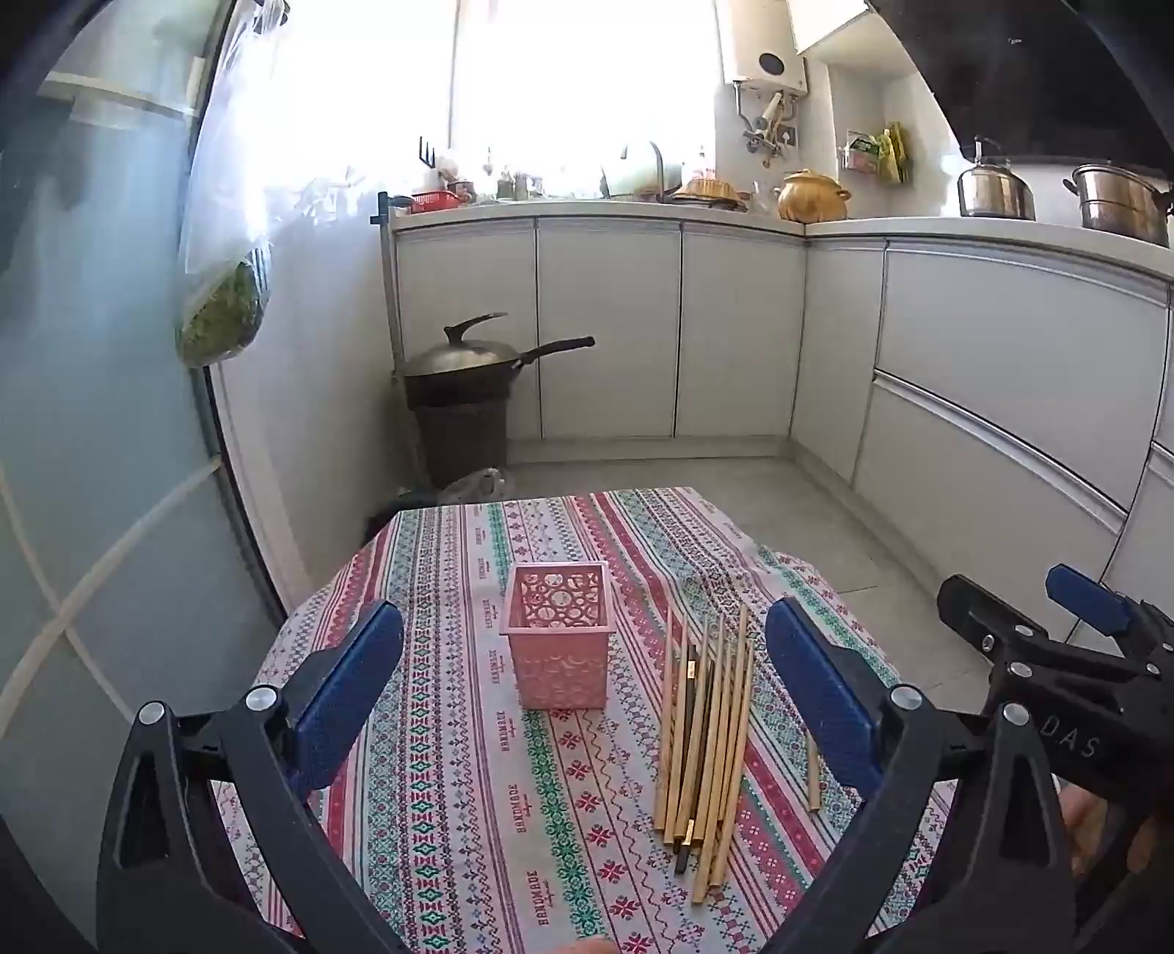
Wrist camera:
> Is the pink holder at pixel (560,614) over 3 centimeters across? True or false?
true
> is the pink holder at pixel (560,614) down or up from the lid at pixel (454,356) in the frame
down
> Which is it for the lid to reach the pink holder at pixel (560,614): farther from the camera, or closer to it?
closer
